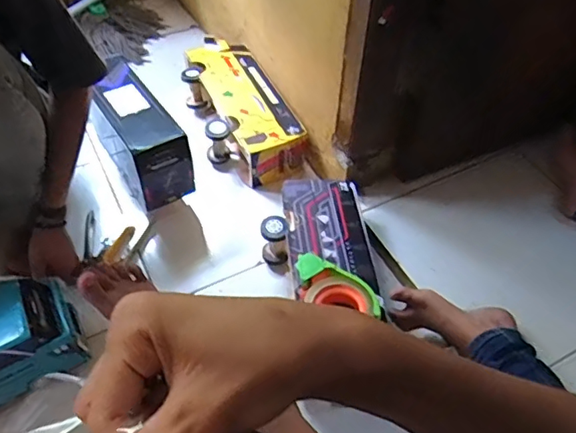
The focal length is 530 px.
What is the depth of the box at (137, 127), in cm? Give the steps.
Endpoints: (114, 61), (190, 193)
Real size ≈ 29.5 cm
Size in the image = √((190 - 114)² + (193 - 61)²) = 152 px
Depth = focal length · real size / size in the image = 530 · 29.5 / 152 = 102.9 cm
